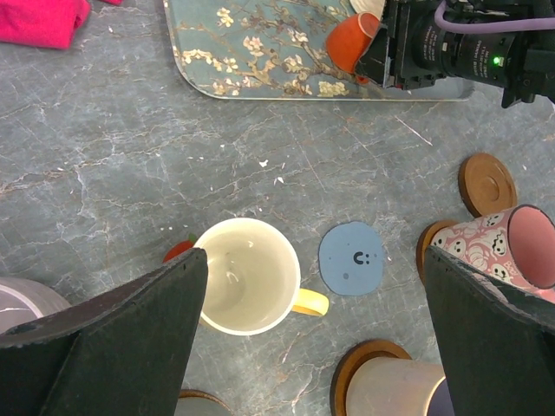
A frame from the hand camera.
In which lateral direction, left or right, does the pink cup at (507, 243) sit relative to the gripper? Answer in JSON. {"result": "right"}
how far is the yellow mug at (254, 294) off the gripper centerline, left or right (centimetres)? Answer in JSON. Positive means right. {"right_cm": -5.5}
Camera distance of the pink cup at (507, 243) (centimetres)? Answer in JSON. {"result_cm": 35.8}
